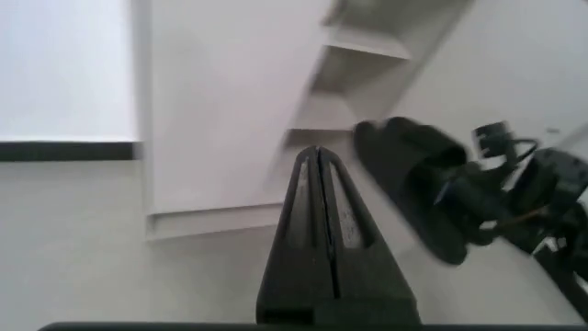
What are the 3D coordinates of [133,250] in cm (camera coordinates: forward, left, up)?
(68.5, 36.3, -18.7)

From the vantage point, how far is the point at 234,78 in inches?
14.19

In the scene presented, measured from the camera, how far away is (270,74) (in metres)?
0.374

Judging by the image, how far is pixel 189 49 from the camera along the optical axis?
1.022ft

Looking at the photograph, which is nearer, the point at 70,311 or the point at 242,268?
the point at 70,311

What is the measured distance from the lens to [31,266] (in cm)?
60.1

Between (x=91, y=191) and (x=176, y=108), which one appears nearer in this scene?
(x=176, y=108)

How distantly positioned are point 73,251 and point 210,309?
32.3cm

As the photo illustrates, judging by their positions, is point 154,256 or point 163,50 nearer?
point 163,50

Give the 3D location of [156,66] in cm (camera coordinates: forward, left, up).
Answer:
(31.4, 14.2, 10.9)

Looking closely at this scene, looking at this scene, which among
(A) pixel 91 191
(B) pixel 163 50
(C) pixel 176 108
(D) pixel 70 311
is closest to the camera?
(B) pixel 163 50

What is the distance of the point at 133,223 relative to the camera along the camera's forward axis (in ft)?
2.333

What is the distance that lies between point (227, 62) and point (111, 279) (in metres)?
0.558

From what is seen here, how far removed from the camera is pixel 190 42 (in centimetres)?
30.7

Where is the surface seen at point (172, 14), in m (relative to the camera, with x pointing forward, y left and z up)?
(0.276, 0.111, 0.144)

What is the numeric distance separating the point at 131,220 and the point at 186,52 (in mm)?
542

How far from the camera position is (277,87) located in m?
0.395

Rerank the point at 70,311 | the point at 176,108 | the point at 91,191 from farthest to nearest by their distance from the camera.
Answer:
the point at 91,191
the point at 70,311
the point at 176,108

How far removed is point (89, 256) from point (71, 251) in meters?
0.038

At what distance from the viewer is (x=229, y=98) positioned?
0.384 m

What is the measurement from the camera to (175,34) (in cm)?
29.3

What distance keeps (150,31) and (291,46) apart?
0.153 m

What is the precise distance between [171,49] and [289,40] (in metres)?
0.131
